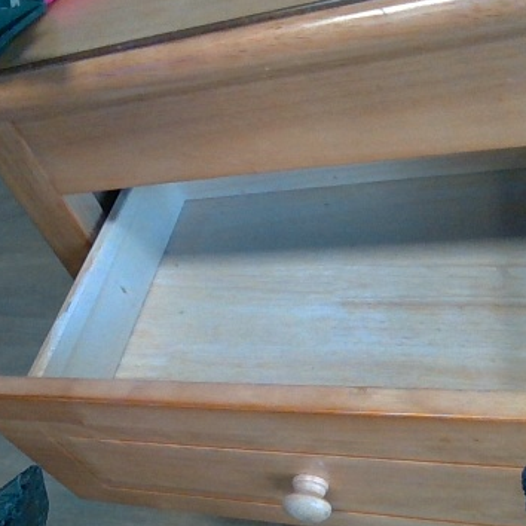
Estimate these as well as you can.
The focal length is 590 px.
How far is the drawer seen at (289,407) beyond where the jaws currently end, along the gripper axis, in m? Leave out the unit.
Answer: 0.130
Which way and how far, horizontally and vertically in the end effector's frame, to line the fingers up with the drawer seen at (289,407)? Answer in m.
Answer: right by 0.017 / down by 0.078
